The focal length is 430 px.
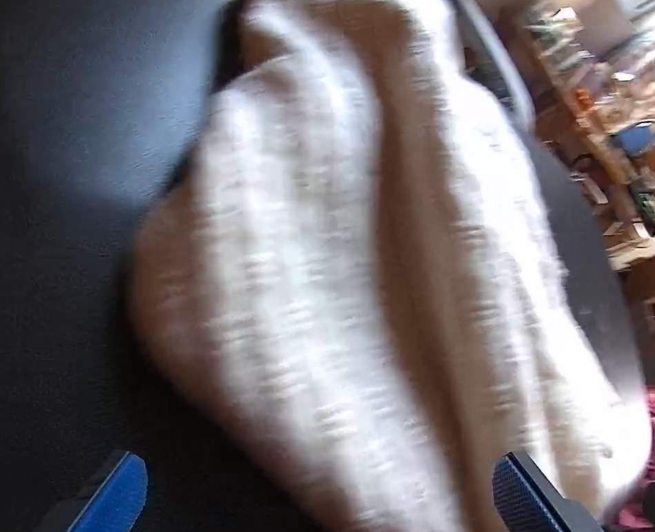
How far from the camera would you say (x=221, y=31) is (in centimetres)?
25.0

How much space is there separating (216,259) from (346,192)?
0.244 ft

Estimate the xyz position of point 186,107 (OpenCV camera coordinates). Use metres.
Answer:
(-0.074, -0.087, 0.209)

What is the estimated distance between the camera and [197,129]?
20.8 cm

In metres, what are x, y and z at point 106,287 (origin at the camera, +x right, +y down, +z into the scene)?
(-0.086, 0.006, 0.151)

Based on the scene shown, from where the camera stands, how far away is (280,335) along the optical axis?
0.467 feet

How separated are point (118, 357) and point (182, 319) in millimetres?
36

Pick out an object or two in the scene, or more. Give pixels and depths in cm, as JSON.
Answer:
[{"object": "sweater", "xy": [355, 272], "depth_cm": 18.1}]

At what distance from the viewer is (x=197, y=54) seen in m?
0.230

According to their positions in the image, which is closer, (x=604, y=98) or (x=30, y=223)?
(x=30, y=223)

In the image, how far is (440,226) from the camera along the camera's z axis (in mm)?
191

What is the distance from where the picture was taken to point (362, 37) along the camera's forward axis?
243 millimetres

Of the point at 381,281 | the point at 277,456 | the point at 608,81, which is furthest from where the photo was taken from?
the point at 608,81

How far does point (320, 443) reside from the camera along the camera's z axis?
5.29 inches

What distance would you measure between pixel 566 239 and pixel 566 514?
1.686ft

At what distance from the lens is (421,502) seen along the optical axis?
144 millimetres

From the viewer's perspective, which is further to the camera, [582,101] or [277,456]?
[582,101]

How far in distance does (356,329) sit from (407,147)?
100mm
